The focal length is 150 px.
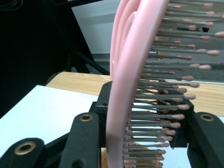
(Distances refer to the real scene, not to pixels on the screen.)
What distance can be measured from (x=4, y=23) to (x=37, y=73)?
434mm

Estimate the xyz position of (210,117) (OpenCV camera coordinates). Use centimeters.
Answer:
(4.8, 1.7, 7.0)

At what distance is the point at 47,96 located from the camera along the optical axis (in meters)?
0.45

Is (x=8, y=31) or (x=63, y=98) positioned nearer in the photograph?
(x=63, y=98)

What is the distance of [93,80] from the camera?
0.48 metres

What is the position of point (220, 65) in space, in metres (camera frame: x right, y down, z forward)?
(0.866, -0.149, 1.143)

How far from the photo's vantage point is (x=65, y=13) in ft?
4.10

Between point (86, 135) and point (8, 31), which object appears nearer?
point (86, 135)

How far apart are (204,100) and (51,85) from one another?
0.46m

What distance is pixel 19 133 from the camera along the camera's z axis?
37.8 centimetres

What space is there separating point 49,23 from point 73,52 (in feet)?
0.99

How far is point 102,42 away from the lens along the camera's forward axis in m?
1.63

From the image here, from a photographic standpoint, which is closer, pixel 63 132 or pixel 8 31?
pixel 63 132

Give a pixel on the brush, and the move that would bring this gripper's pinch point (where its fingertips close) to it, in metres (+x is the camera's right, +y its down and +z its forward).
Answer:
(131, 87), offset (-0.011, -0.005, -0.055)

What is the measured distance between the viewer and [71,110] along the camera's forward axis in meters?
0.38

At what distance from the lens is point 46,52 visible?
4.646 feet

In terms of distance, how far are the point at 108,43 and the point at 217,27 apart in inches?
46.52

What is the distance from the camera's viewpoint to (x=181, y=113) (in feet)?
0.25
